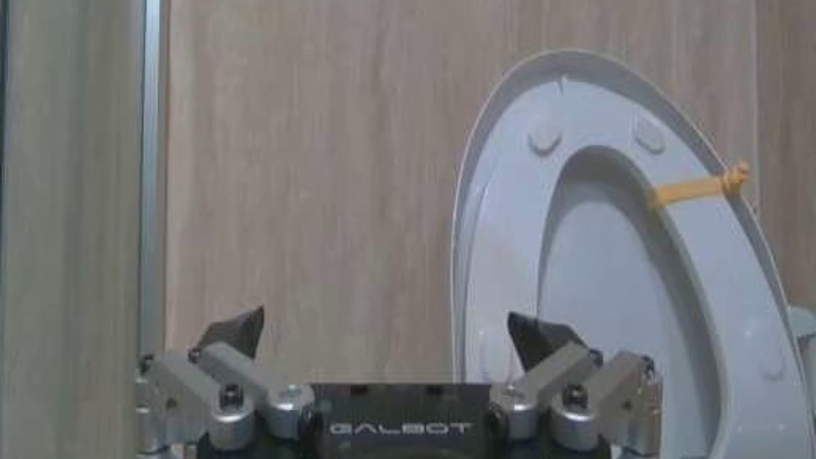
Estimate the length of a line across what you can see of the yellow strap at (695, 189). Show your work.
Real size ~ 10.8 cm
Edge pixels: (650, 203), (748, 174)
Size in pixels = sqrt((748 - 650)**2 + (203 - 174)**2) = 102 px
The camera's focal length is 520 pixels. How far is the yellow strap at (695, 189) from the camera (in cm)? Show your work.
Depth = focal length * real size / size in pixels = 520 * 10.8 / 102 = 55.1 cm
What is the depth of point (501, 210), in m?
0.553
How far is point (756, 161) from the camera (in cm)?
86.1
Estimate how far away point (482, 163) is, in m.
0.589
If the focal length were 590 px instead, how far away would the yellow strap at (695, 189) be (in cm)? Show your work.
Depth = focal length * real size / size in pixels = 590 * 10.8 / 102 = 62.5 cm
